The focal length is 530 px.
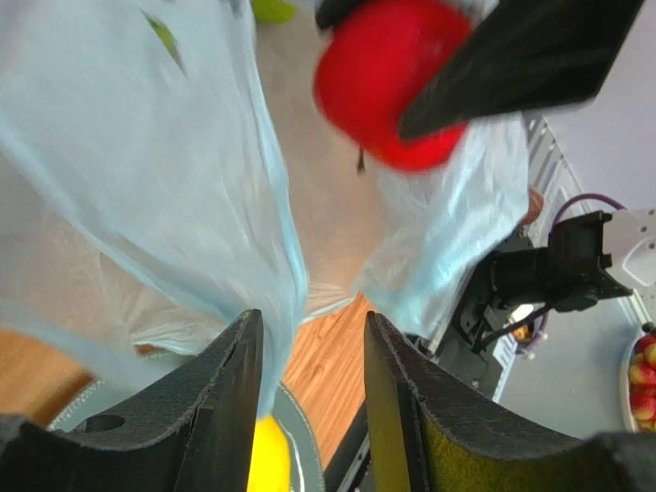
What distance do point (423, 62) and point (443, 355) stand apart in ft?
1.270

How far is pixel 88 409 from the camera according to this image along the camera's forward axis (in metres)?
0.291

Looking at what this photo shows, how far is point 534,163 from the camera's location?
0.755m

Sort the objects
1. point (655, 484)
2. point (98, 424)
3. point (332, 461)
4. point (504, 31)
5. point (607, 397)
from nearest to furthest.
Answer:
point (655, 484) < point (98, 424) < point (504, 31) < point (332, 461) < point (607, 397)

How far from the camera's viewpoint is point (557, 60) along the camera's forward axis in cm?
19.6

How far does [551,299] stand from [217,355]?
50.3 centimetres

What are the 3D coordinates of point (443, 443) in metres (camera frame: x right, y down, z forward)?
(0.014, 0.024, 0.064)

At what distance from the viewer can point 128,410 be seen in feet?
0.259

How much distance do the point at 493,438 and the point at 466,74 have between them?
15.0 cm

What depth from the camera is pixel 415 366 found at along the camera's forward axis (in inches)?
4.07

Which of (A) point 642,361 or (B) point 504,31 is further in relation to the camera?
(A) point 642,361

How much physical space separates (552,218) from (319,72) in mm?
621

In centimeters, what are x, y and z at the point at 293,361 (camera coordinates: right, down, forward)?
(-2.8, 9.1, 41.3)

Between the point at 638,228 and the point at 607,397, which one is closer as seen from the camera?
the point at 638,228

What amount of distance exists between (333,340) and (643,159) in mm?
596

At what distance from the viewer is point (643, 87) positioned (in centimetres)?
70.3

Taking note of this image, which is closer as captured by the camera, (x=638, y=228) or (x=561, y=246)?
(x=638, y=228)

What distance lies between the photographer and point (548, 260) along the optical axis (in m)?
0.543

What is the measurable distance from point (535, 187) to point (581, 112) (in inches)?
5.40

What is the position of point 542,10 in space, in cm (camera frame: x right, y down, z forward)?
(7.0, -7.7, 17.3)

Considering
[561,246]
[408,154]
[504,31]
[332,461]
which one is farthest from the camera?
[561,246]

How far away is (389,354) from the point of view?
109 millimetres

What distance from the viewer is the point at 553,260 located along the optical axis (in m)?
0.528
